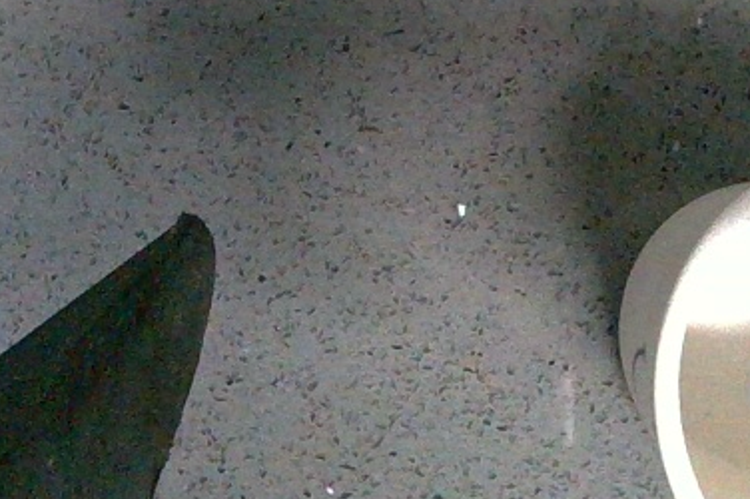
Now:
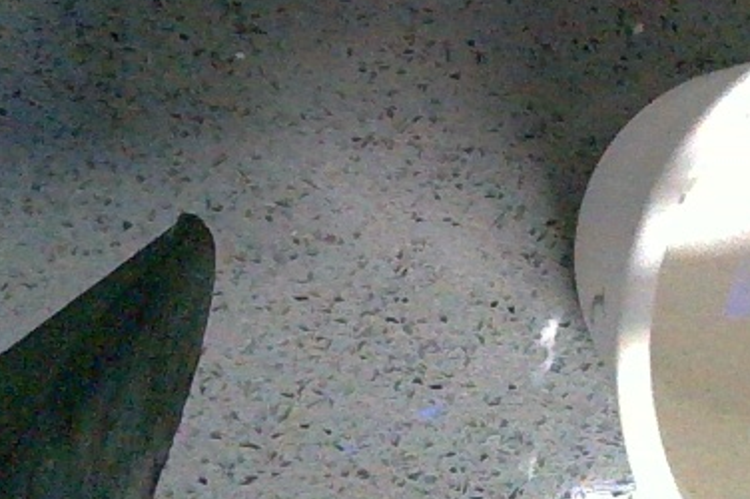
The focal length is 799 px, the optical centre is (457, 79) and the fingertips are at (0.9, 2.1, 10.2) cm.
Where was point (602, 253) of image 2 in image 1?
[643, 314]
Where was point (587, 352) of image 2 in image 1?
[626, 408]
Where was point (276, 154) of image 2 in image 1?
[383, 229]
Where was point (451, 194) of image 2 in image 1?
[521, 270]
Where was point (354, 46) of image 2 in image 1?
[450, 147]
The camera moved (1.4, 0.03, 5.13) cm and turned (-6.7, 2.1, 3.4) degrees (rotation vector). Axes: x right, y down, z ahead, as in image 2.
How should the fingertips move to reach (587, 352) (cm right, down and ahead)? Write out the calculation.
Match in image 1: (626, 408)
Lens distortion: small
Without the rotation = (626, 408) rotated by (6.7, -2.1, -3.4) degrees = (605, 292)
Parallax in y = 292 - 352 = -60 px
Pixels from centre = 292 - 79 = 213 px
Depth = (focal length · move down - pixels from centre · move ahead) / parallax = (799 · 0.03 - 213 · 5.13) / (-60) = (23.97 - 1092.69) / (-60) = -1068.72 / (-60) = 17.8 cm
Right of the camera = (x - centre x) · depth / focal length = (587 - 457) · 17.8 / 799 = 2.9 cm
Down from the camera = (y - centre y) · depth / focal length = (352 - 79) · 17.8 / 799 = 6.1 cm
Offset = (right, down, depth) - fingertips = (2.9, 6.1, 17.8) - (0.9, 2.1, 10.2) = (2.0, 4.0, 7.6) cm
Between the fingers? no
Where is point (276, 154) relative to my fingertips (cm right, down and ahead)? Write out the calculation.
Match in image 1: (383, 229)
Lens distortion: small
Without the rotation = (383, 229) rotated by (6.7, -2.1, -3.4) degrees = (361, 139)
Parallax in x = 361 - 276 = 85 px
Pixels from centre = 361 - 457 = -96 px
Depth = (focal length · move right - pixels from centre · move ahead) / parallax = (799 · 1.4 - (-96) · 5.13) / 85 = (1118.6 - (-492.48)) / 85 = 1611.08 / 85 = 19.0 cm
Right of the camera = (x - centre x) · depth / focal length = (276 - 457) · 19.0 / 799 = -4.3 cm
Down from the camera = (y - centre y) · depth / focal length = (154 - 79) · 19.0 / 799 = 1.8 cm
Offset = (right, down, depth) - fingertips = (-4.3, 1.8, 19.0) - (0.9, 2.1, 10.2) = (-5.2, -0.3, 8.8) cm
Between the fingers? no
